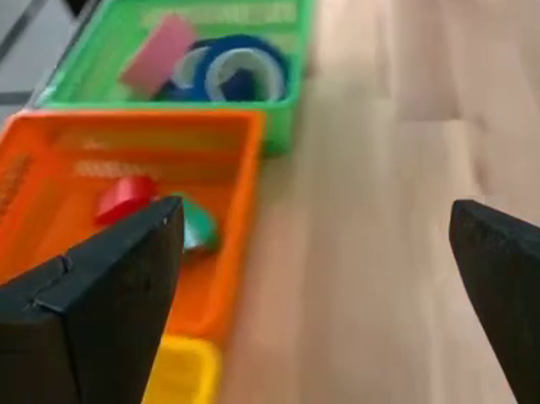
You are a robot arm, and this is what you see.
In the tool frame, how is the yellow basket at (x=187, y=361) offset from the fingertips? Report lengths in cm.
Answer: left by 4.6, down by 8.2, forward by 4.3
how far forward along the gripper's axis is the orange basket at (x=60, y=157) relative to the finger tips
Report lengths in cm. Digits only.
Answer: 17.5
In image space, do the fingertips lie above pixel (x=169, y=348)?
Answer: Yes
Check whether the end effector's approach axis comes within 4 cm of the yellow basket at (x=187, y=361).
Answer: No
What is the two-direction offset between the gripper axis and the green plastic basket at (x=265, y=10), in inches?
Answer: left by 0.8, up by 1.3
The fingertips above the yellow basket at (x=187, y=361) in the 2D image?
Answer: Yes
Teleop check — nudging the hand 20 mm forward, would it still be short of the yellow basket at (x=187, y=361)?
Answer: Yes
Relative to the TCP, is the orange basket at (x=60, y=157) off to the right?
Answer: No
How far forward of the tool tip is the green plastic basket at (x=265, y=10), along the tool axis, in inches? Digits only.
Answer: 9.4
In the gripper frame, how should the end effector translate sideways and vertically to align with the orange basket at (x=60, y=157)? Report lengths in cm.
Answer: left by 14.8, down by 4.9
